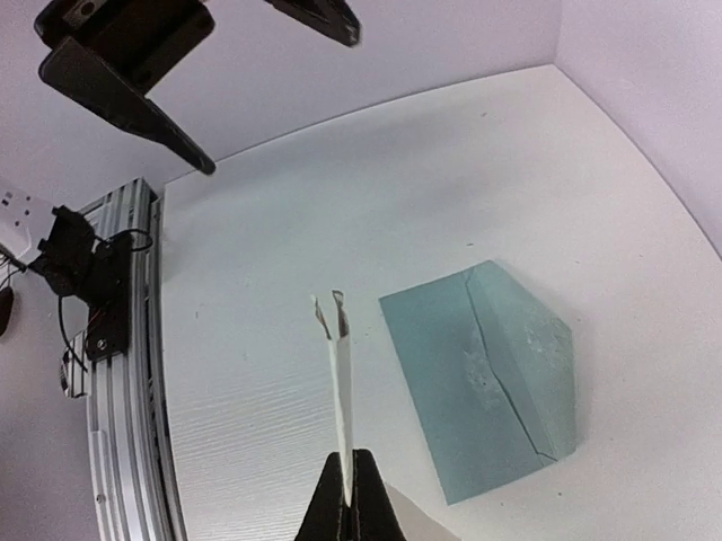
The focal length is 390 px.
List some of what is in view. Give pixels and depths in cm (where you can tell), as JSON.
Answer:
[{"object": "envelope", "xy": [484, 371], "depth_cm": 35.3}, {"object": "letter", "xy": [342, 384]}]

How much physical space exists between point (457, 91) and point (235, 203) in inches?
15.17

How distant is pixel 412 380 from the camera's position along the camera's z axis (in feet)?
1.191

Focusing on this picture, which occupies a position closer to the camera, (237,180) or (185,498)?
(185,498)

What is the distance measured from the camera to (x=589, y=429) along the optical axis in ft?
0.991

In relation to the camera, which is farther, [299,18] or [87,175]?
[87,175]

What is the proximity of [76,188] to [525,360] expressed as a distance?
698 mm

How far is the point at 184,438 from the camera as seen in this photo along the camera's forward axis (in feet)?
1.220

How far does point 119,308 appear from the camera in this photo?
0.451 m

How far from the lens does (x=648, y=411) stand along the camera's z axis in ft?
0.962

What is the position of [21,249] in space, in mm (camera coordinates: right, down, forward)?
(-369, -24, 322)

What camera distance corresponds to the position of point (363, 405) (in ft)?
1.181

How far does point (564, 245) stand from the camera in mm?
400

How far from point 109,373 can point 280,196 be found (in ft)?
1.077

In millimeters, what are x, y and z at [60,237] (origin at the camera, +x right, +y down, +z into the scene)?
(-335, -39, 356)

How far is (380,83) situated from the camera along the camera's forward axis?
544mm

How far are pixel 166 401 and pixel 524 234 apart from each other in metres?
0.458

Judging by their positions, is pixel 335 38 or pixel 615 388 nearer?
pixel 335 38
